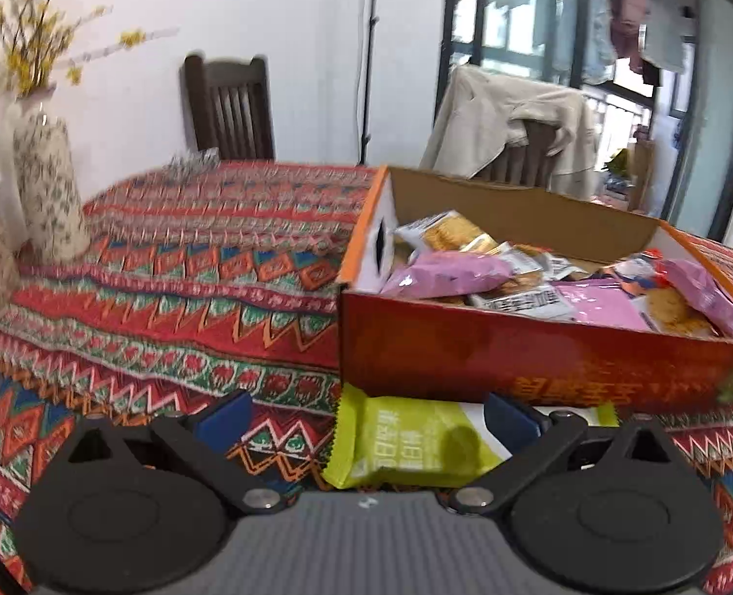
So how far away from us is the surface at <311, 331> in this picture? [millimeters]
233 millimeters

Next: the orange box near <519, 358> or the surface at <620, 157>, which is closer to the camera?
The orange box near <519, 358>

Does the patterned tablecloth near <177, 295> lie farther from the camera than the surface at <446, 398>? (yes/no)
Yes

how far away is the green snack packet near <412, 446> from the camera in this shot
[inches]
5.7 inches

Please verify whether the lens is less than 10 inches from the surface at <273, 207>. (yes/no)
No

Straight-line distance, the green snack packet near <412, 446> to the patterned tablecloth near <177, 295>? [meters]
0.210 meters

